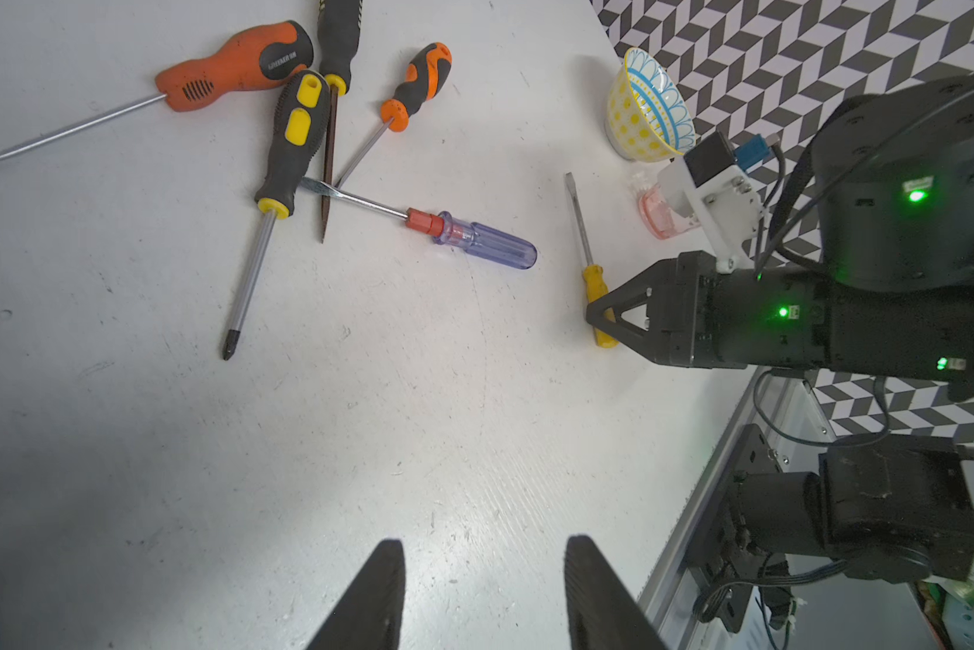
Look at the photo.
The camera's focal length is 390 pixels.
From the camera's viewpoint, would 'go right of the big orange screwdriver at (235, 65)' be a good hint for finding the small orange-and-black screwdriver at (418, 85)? yes
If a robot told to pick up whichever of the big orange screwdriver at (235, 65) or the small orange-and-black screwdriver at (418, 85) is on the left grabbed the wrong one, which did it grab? the small orange-and-black screwdriver
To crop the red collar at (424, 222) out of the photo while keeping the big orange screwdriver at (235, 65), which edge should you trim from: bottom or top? bottom
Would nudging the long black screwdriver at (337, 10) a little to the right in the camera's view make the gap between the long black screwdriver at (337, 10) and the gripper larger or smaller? smaller
